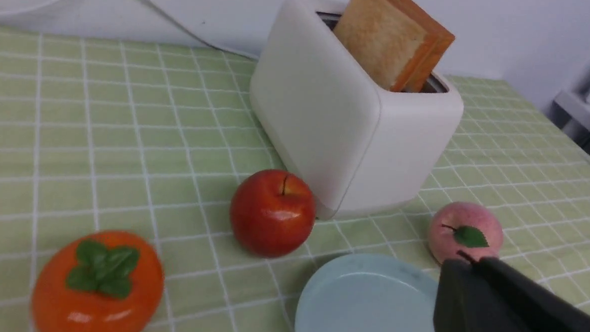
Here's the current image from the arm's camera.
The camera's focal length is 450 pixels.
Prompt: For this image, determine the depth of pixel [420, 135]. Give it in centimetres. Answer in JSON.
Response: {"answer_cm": 42.6}

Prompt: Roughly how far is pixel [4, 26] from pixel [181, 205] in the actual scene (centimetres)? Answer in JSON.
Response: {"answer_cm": 35.6}

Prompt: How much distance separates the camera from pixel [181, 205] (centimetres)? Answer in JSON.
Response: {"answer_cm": 45.2}

